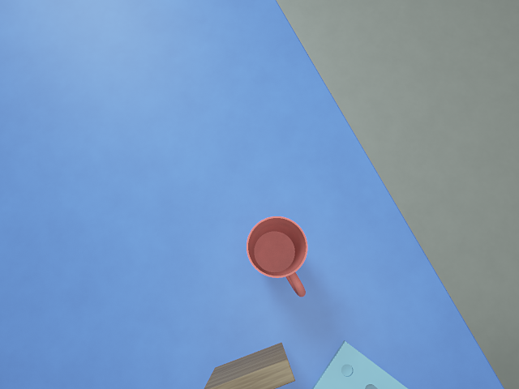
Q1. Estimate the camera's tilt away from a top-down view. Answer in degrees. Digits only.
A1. 12

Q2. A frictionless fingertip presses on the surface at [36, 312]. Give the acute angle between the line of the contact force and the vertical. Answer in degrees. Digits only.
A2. 0

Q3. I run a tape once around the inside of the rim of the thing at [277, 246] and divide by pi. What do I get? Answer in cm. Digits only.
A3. 6.7

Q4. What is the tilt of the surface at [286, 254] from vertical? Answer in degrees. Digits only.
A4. 90

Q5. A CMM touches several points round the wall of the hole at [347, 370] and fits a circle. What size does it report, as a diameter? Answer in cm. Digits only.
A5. 1.5

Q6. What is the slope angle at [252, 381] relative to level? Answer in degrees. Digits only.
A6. 0

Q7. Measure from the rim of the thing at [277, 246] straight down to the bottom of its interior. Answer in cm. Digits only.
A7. 8.3

